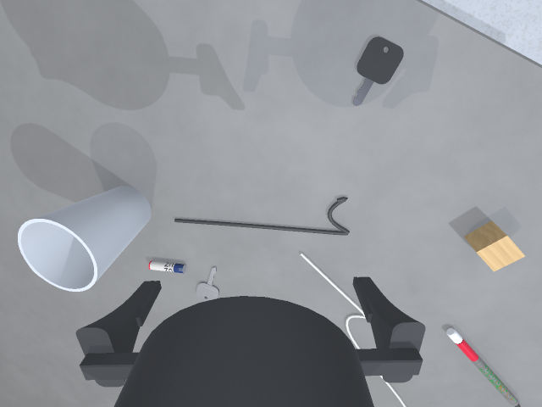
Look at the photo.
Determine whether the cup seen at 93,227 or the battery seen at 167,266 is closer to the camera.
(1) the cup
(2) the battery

1

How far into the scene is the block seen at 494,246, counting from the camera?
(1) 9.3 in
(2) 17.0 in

1

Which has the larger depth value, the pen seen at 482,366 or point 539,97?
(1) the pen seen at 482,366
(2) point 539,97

1

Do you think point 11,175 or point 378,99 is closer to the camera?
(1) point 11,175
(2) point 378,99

2

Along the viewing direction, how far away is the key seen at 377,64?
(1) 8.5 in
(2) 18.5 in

1

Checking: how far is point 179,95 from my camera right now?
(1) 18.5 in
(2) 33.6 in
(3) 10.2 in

3

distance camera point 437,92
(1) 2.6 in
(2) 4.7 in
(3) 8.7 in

3

